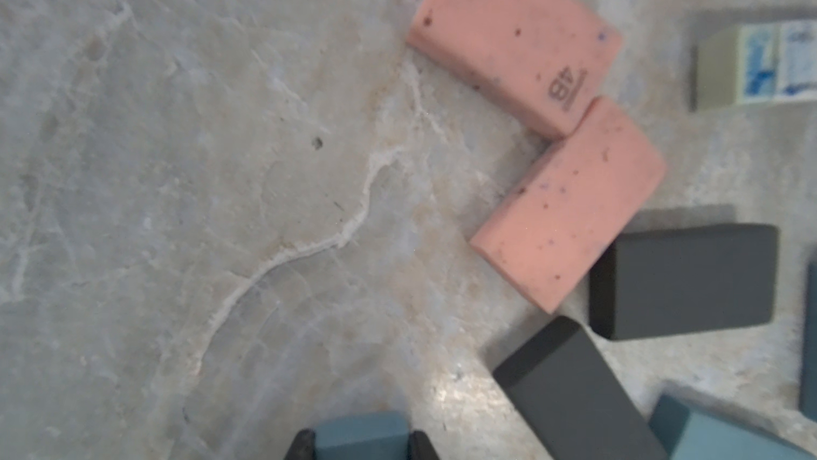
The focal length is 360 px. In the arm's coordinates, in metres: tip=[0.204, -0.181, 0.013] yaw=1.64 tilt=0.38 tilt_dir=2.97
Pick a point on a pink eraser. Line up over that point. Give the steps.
Pink eraser: pixel (551, 228)
Going straight down, the gripper lands at: (364, 444)
Offset right in the image ≈ 0.044 m
Offset up in the image ≈ 0.053 m
Image right, in the arm's axes = (cos(yaw), sin(yaw)) = (cos(1.64), sin(1.64)) = (-0.069, 0.998)
Image up, in the arm's axes = (-sin(yaw), cos(yaw)) = (-0.998, -0.069)
Move = offset right * image right + offset up * image up = 0.044 * (-0.069, 0.998) + 0.053 * (-0.998, -0.069) = (-0.056, 0.040) m
Target = tip + move = (0.204, -0.181) + (-0.056, 0.040) = (0.148, -0.141) m
Distance to move = sqrt((-0.056)^2 + 0.040^2) = 0.069 m
Lined up already (within 0.02 m)? 0.069 >= 0.02, so no
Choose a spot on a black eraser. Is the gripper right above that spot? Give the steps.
Black eraser: pixel (674, 282)
Going straight down, the gripper lands at: (364, 444)
Offset right in the image ≈ 0.077 m
Offset up in the image ≈ 0.041 m
Image right, in the arm's axes = (cos(yaw), sin(yaw)) = (cos(1.64), sin(1.64)) = (-0.069, 0.998)
Image up, in the arm's axes = (-sin(yaw), cos(yaw)) = (-0.998, -0.069)
Move = offset right * image right + offset up * image up = 0.077 * (-0.069, 0.998) + 0.041 * (-0.998, -0.069) = (-0.046, 0.074) m
Target = tip + move = (0.204, -0.181) + (-0.046, 0.074) = (0.158, -0.107) m
Distance to move = sqrt((-0.046)^2 + 0.074^2) = 0.087 m
Lined up (within 0.02 m)? 0.087 >= 0.02, so no
